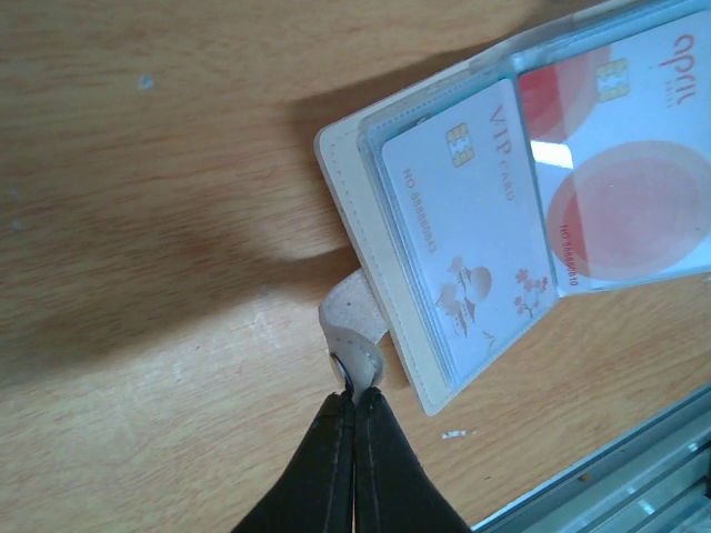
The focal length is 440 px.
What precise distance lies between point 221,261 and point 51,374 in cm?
5.0

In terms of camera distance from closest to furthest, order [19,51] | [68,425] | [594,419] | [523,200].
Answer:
[19,51] < [68,425] < [523,200] < [594,419]

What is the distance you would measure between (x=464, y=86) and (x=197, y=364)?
11.3 centimetres

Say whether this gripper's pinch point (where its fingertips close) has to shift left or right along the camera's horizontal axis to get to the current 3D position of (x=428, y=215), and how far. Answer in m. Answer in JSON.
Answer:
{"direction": "right", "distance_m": 0.022}

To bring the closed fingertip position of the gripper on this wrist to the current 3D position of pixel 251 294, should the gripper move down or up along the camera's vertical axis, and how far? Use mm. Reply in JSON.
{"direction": "up", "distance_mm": 25}

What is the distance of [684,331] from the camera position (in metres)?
0.240

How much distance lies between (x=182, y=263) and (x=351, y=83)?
0.225 ft

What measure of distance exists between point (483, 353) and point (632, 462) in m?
0.179

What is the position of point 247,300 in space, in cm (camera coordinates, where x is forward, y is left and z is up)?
(12.6, 3.0, -1.1)

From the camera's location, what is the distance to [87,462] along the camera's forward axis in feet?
0.386

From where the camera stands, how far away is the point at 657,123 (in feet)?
0.462

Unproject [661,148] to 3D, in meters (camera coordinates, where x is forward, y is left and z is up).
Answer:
(0.144, -0.104, 0.039)

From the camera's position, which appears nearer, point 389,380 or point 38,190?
point 38,190

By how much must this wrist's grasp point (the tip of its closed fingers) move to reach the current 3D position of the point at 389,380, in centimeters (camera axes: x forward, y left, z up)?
(6.1, -1.3, -0.8)

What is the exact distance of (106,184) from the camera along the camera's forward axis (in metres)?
0.103

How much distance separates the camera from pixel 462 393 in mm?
175

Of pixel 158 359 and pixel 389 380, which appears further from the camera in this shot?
pixel 389 380

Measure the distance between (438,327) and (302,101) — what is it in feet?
0.263

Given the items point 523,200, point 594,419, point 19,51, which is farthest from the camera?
point 594,419

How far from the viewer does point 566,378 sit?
0.663 ft

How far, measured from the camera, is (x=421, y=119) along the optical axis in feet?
0.401

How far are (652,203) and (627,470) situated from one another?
185 millimetres

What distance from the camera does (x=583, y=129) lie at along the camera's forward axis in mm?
144

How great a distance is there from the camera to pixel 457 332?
0.478ft

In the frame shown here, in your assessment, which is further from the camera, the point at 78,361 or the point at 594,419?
the point at 594,419

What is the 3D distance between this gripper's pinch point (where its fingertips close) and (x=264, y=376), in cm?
4.8

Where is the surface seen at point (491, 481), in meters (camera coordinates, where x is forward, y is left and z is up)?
(0.198, -0.064, -0.100)
